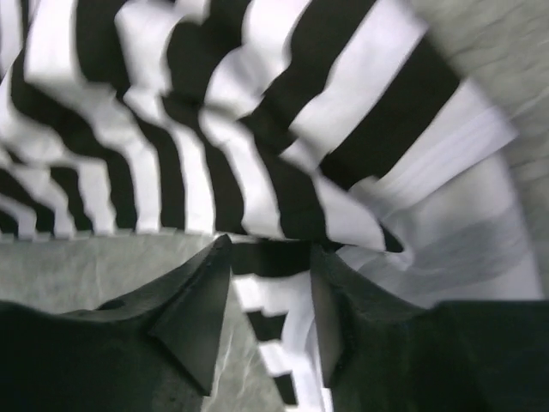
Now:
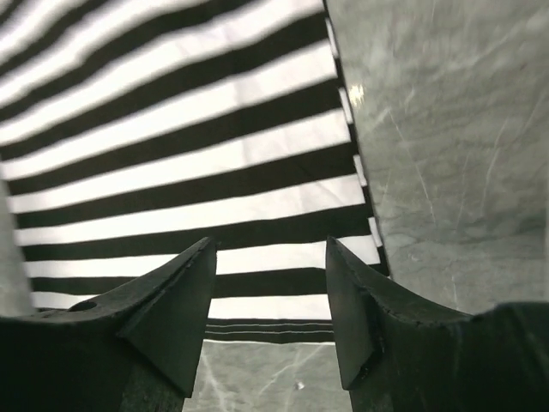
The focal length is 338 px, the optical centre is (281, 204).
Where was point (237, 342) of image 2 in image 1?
hidden
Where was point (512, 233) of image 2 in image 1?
out of view
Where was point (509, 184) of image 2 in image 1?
out of view
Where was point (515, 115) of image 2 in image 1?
out of view
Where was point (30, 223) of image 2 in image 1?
out of view
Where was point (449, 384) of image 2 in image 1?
on the gripper
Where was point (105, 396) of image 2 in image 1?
on the gripper
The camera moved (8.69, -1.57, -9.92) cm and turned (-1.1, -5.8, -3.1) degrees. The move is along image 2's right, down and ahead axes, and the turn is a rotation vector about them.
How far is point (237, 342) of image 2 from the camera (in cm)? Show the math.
Same point in image 1: hidden, so can't triangulate
Depth ≈ 27.5 cm
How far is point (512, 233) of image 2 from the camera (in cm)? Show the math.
Same point in image 1: out of view, so can't triangulate
Depth ≈ 17.2 cm
